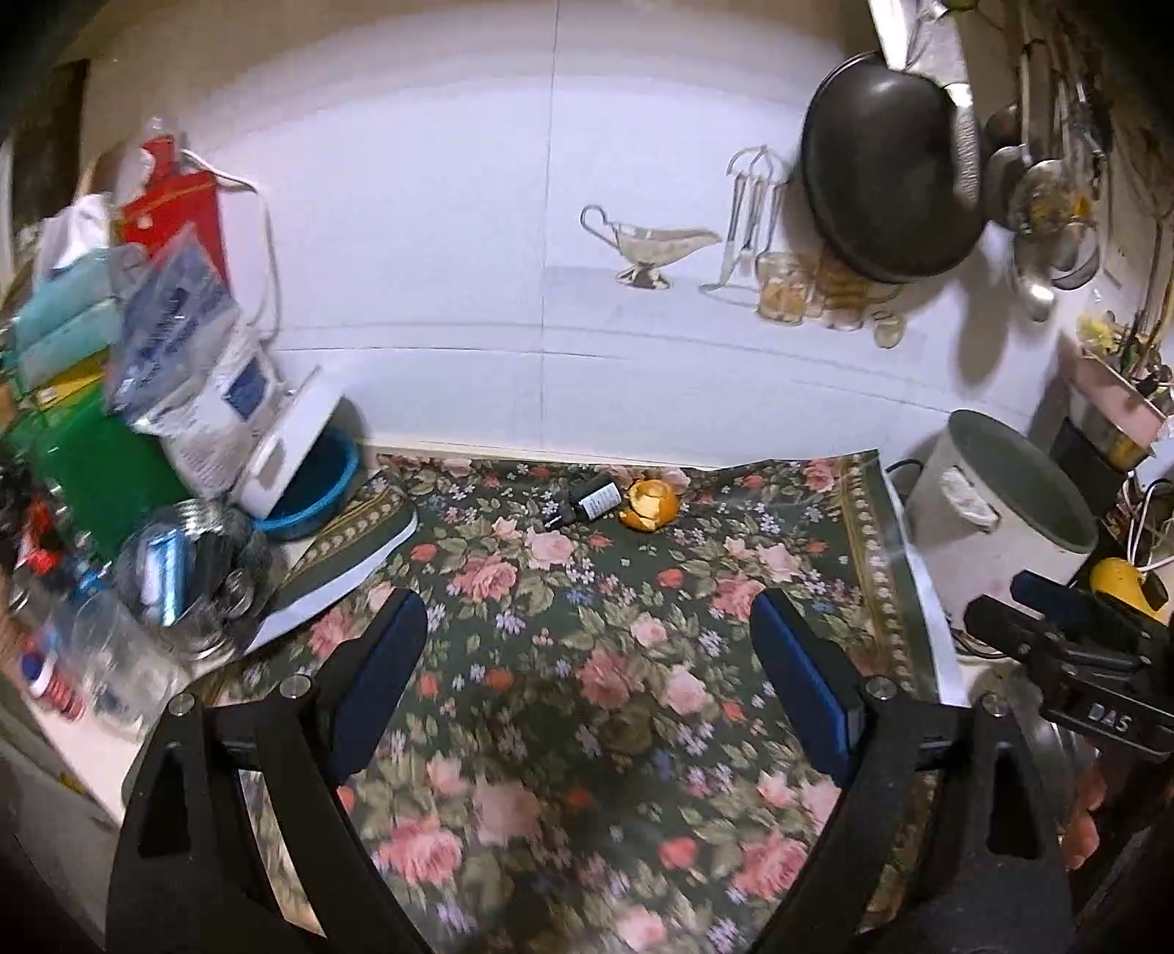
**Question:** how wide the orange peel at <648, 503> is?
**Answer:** Approximately 61 mm.

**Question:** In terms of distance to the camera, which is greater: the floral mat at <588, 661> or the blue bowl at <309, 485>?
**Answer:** The blue bowl.

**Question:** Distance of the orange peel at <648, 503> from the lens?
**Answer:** Approximately 504 mm.

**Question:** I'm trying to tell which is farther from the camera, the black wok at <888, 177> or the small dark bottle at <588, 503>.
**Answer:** The small dark bottle.

